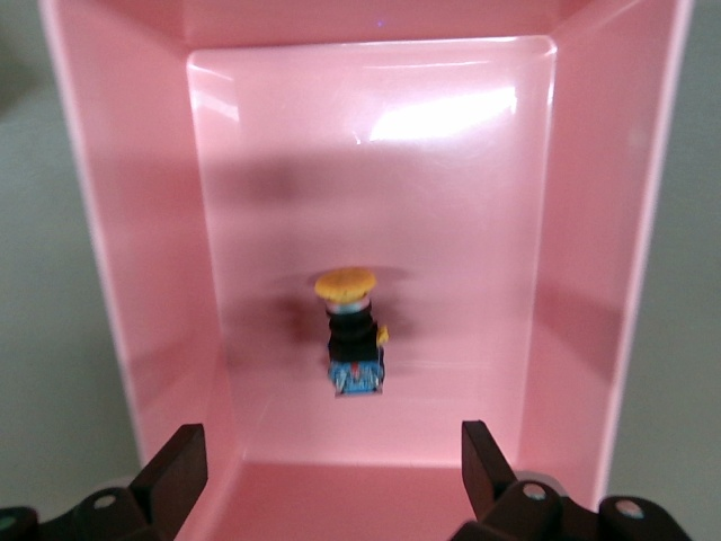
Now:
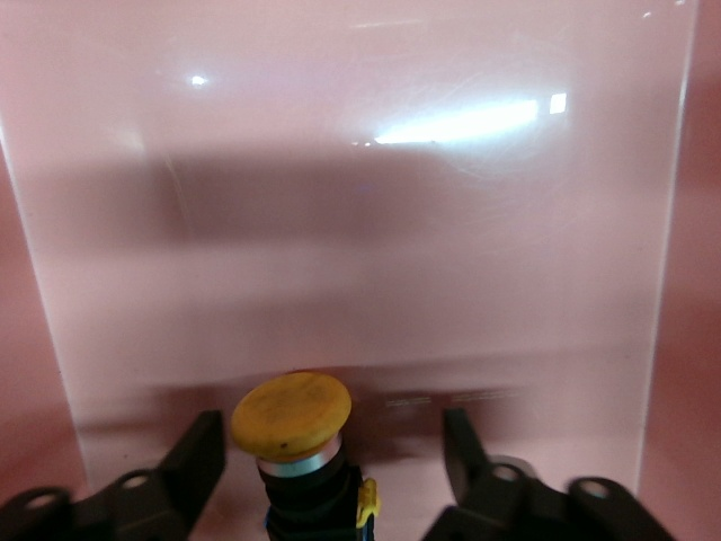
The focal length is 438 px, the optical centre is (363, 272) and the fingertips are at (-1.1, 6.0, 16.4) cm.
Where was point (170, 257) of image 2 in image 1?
[281, 208]
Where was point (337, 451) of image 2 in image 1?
[368, 304]
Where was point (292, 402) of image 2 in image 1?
[347, 276]
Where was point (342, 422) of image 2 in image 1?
[372, 285]
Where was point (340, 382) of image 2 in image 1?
[371, 271]
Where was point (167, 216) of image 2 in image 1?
[280, 186]
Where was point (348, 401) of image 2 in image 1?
[374, 282]
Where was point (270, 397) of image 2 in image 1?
[335, 275]
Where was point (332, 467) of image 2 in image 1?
[365, 312]
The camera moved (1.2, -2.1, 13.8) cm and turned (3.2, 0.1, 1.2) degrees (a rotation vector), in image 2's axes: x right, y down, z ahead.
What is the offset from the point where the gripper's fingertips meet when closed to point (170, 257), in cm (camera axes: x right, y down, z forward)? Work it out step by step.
In image 1: (281, 208)
Lens distortion: small
With the camera's turn undone = (281, 208) rotated by (-3.2, -0.1, -1.2) degrees = (280, 235)
Disparity in x = 280 - 170 = 110 px
Pixels from centre = 280 - 363 = -83 px
Depth = (focal length * move right - pixels from centre * move ahead) / disparity = (438 * 1.2 - (-83) * 13.8) / 110 = (525.6 - (-1145.4)) / 110 = 1671 / 110 = 15.2 cm
Right of the camera = (x - centre x) * depth / focal length = (170 - 363) * 15.2 / 438 = -6.7 cm
Down from the camera = (y - centre y) * depth / focal length = (257 - 272) * 15.2 / 438 = -0.5 cm
From the fingertips = (right, down, depth) - fingertips = (-6.7, -0.5, 15.2) - (-1.1, 6.0, 16.4) = (-5.6, -6.5, -1.2) cm
Would the fingertips close on that exact spot? no
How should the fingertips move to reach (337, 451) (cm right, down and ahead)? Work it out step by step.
In image 1: (368, 304)
Lens distortion: small
With the camera's turn undone = (368, 304) rotated by (-3.2, -0.1, -1.2) degrees = (368, 329)
Disparity in y = 329 - 451 = -122 px
Pixels from centre = 329 - 272 = 57 px
Depth = (focal length * move down - pixels from centre * move ahead) / disparity = (438 * (-2.1) - 57 * 13.8) / (-122) = (-919.8 - 786.6) / (-122) = -1706.4 / (-122) = 14.0 cm
Right of the camera = (x - centre x) * depth / focal length = (337 - 363) * 14.0 / 438 = -0.8 cm
Down from the camera = (y - centre y) * depth / focal length = (451 - 272) * 14.0 / 438 = 5.7 cm
From the fingertips = (right, down, depth) - fingertips = (-0.8, 5.7, 14.0) - (-1.1, 6.0, 16.4) = (0.3, -0.3, -2.4) cm
Would the fingertips close on that exact spot? yes
